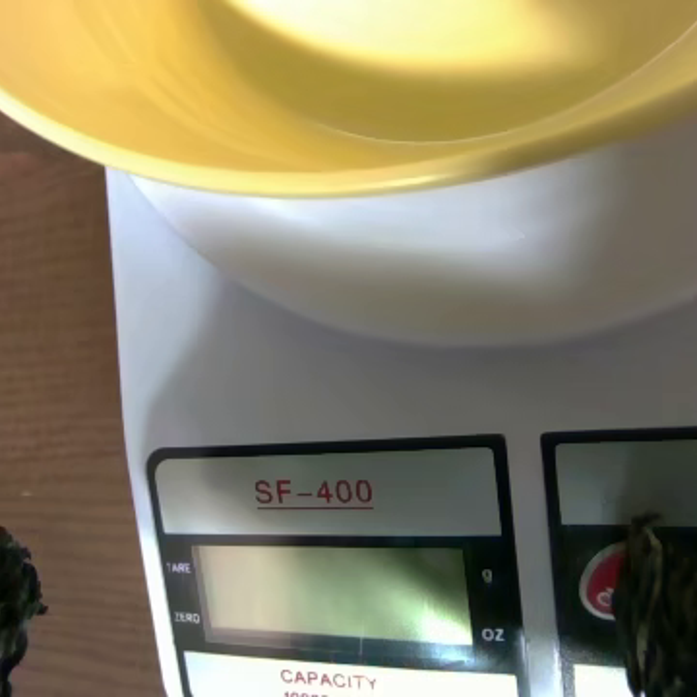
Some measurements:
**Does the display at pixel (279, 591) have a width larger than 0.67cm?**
yep

